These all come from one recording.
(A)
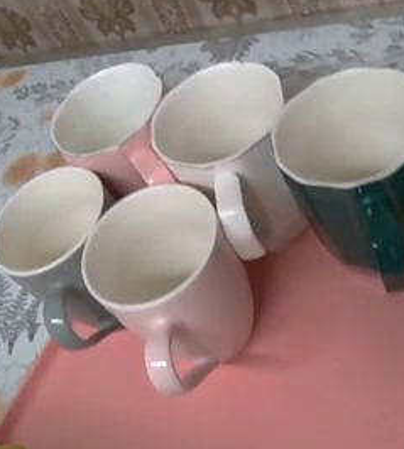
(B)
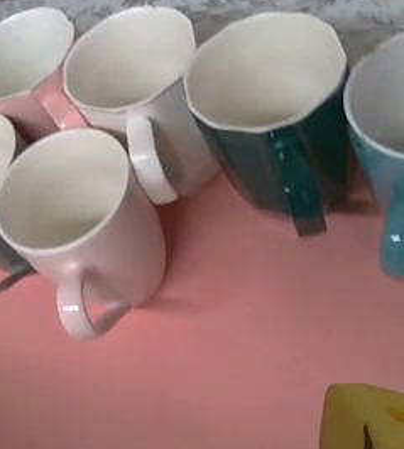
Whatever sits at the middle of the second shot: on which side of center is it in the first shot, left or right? Right
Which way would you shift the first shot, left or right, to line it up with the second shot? Left
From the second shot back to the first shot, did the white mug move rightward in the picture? Yes
